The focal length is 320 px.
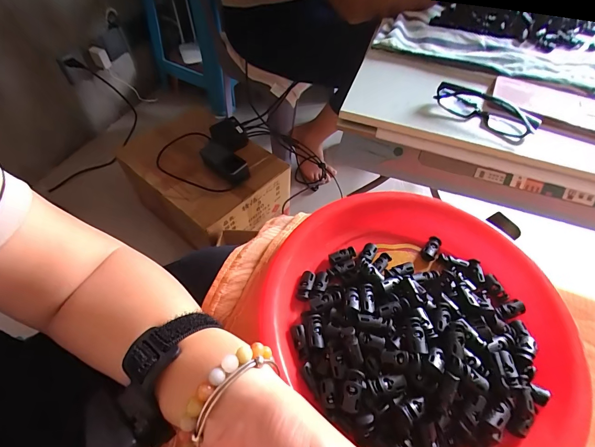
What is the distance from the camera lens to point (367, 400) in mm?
220

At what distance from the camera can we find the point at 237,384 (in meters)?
0.18

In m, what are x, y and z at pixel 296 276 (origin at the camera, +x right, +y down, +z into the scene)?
(-0.001, 0.050, 0.297)

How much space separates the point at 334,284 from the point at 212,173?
0.59 m

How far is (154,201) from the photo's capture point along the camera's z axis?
835mm

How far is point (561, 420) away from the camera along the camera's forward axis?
0.767 ft

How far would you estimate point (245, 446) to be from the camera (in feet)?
0.53

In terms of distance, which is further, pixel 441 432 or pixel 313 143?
pixel 313 143

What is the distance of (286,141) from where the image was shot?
961 mm

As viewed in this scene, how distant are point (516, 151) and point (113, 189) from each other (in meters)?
1.07

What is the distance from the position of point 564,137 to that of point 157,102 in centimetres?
129.5

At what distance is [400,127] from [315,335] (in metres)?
0.30

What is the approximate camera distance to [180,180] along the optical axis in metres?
0.74

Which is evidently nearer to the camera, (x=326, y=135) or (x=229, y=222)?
(x=229, y=222)

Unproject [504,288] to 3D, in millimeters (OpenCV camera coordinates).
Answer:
(197, 62, 302)

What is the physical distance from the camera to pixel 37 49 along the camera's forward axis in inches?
33.66

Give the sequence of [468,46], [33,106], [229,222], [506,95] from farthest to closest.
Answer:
[33,106] → [229,222] → [468,46] → [506,95]

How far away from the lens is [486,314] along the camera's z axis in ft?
0.89

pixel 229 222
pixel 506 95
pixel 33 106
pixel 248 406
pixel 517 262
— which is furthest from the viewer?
pixel 33 106

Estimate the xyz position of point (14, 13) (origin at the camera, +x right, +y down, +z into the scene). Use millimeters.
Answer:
(-664, -492, 744)

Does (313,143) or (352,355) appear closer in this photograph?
(352,355)

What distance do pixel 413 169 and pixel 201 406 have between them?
1.636 ft

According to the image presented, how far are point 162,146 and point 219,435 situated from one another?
0.83 m
